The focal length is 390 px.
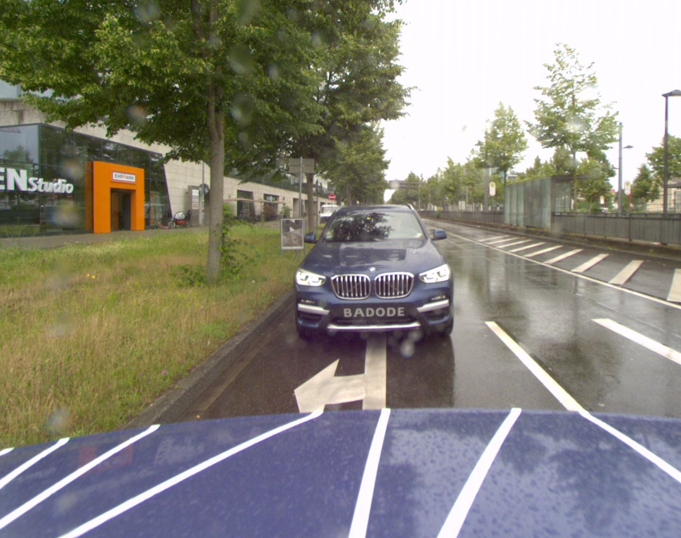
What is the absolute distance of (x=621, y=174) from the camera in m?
28.7

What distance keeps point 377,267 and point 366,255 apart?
59 cm

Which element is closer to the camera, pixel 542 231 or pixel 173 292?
pixel 173 292

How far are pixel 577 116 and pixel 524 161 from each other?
9.06 m

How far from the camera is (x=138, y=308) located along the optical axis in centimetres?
597

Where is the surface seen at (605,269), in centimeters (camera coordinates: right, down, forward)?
(702, 3, 944)

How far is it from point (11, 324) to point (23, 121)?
18.1 metres

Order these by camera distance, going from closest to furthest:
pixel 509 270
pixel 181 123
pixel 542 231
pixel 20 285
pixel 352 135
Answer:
pixel 181 123, pixel 20 285, pixel 509 270, pixel 352 135, pixel 542 231

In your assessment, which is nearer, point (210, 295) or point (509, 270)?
point (210, 295)

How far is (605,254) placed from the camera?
11.9 m

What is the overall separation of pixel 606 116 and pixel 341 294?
17.5 meters

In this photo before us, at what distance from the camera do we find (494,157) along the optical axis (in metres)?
23.7

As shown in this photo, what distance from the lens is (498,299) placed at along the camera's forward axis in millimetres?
6880

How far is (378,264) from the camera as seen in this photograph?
15.2 ft

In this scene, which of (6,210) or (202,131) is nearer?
(202,131)

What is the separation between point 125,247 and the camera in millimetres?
11821

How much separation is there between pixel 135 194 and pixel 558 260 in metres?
24.9

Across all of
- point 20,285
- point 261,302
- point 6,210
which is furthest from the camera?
point 6,210

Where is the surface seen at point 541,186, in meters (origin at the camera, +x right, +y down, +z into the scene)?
(10.41, -4.19, 18.36)

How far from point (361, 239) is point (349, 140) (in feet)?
31.9

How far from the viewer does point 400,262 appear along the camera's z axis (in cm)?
460

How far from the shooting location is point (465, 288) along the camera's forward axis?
807 cm

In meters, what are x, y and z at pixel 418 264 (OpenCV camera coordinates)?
(0.94, -0.06, 4.48)
